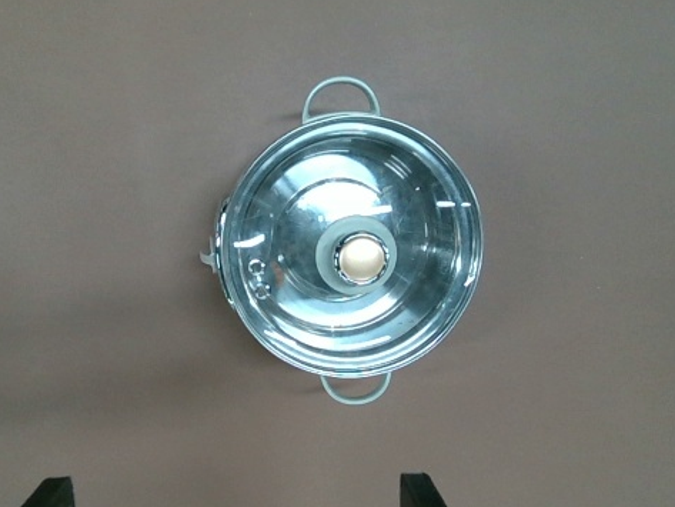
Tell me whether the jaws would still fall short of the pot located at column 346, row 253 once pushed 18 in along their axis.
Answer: no
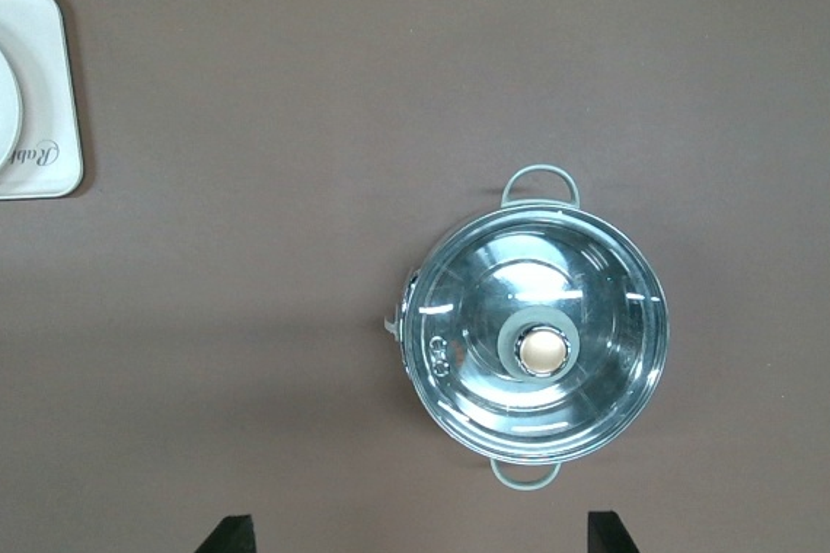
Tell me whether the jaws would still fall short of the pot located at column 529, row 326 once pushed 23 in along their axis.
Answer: no
